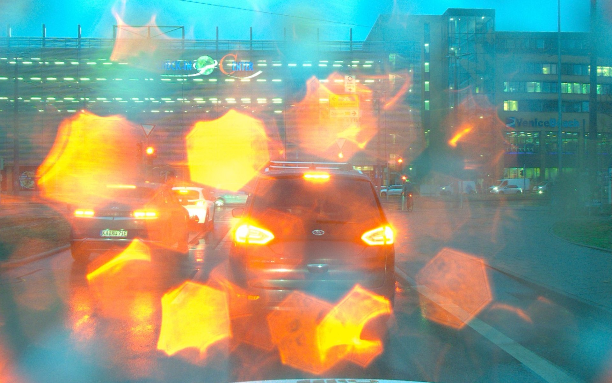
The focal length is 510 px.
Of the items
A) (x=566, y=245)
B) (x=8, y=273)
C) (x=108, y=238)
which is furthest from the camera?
(x=566, y=245)

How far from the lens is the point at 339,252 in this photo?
5.09m

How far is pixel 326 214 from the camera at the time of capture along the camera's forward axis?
5.12 m

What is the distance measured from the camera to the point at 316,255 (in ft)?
16.5

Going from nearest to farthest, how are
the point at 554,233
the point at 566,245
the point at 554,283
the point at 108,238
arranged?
the point at 554,283 → the point at 108,238 → the point at 566,245 → the point at 554,233

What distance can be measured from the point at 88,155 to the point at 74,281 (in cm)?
4839

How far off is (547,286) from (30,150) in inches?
3395

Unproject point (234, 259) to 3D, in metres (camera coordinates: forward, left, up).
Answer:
(5.06, 0.75, -0.66)

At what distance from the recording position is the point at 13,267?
9.35 metres

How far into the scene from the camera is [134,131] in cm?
2565

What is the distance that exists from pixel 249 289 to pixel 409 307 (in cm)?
158

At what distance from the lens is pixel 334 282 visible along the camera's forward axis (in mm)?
5020

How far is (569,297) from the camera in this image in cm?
733

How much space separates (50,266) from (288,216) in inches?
266

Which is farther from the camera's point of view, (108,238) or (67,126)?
(67,126)

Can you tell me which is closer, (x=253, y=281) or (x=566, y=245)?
(x=253, y=281)

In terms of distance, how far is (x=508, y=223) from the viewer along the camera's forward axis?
17.6m

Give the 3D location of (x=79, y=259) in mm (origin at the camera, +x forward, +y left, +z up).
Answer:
(9902, 4453, -1291)

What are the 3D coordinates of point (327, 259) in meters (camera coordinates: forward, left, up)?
(5.07, -0.16, -0.67)

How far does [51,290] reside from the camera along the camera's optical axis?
24.3ft

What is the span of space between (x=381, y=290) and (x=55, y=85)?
284ft

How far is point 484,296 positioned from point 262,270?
417 cm

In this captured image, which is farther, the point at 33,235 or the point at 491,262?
the point at 33,235
